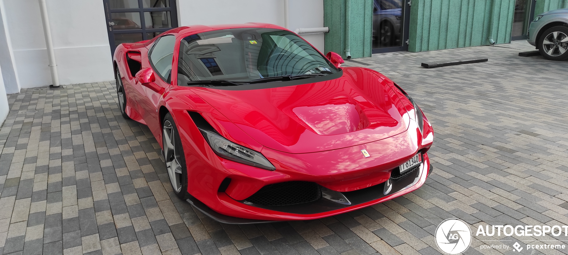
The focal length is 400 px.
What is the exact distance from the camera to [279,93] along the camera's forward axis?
291 centimetres

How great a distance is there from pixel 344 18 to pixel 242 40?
657cm

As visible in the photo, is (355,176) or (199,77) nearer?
(355,176)

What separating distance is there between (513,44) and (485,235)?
1137 centimetres

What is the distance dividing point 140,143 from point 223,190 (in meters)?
2.29

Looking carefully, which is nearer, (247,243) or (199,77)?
(247,243)

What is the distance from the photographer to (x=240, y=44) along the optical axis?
348 cm

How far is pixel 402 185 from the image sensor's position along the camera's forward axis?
2616 millimetres

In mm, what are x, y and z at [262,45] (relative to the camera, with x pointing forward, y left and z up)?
(3524, 190, 725)

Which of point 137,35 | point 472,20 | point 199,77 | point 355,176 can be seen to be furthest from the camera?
point 472,20

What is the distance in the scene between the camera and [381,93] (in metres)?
3.09

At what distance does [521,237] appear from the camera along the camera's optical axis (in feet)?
7.88

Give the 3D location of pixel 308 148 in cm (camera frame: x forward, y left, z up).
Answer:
(234, -14, -12)

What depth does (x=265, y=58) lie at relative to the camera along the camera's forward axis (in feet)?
11.1

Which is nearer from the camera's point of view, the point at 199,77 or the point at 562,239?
the point at 562,239

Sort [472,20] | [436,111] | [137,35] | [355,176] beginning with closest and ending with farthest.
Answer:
[355,176] < [436,111] < [137,35] < [472,20]

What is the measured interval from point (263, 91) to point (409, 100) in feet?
3.73

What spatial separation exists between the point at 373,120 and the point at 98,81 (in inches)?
273

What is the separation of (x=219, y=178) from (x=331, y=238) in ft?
2.59

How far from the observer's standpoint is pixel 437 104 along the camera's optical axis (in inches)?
220

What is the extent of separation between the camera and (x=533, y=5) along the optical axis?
12.4 meters

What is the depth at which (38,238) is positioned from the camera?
8.32 ft

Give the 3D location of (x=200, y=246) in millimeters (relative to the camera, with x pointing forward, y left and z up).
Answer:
(2423, 505, -724)
